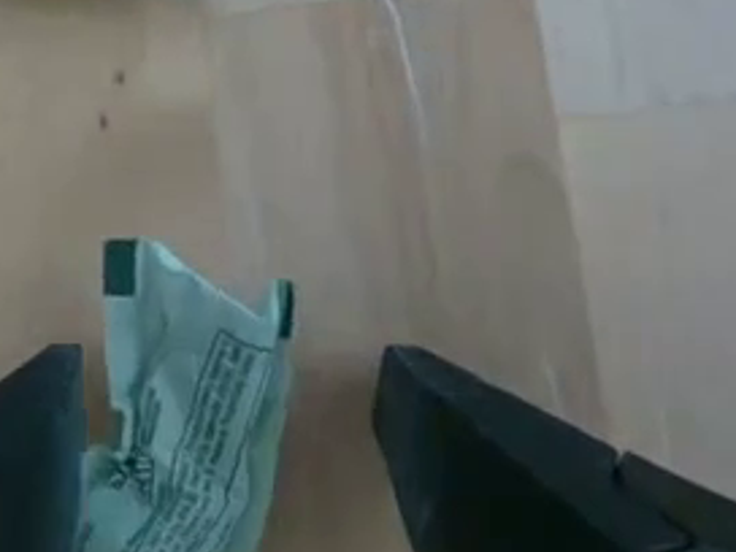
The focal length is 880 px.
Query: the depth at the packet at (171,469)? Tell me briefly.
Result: About 3.6 inches from the camera.
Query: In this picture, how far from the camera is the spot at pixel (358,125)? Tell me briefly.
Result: Around 4.6 inches.
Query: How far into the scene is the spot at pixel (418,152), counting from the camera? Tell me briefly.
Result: About 4.6 inches.
